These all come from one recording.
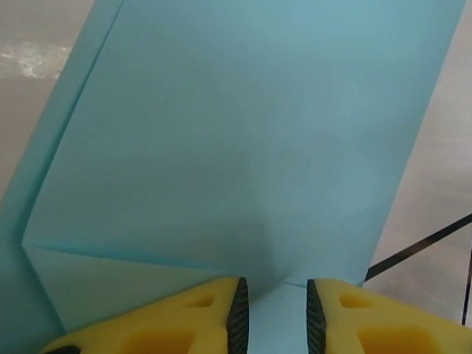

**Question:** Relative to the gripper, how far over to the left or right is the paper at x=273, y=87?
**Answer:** 1 mm left

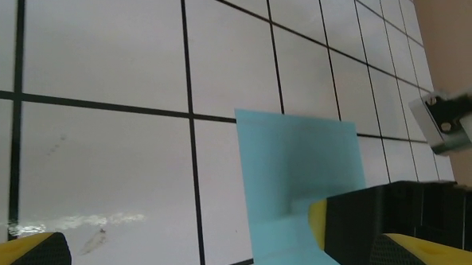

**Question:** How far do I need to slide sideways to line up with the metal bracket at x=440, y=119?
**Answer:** 144 mm right

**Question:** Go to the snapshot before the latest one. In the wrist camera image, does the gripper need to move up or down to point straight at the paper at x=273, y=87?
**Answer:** up

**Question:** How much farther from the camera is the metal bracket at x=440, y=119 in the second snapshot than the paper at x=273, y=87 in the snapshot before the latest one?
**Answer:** 110 mm

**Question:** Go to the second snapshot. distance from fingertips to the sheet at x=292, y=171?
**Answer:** 186 mm

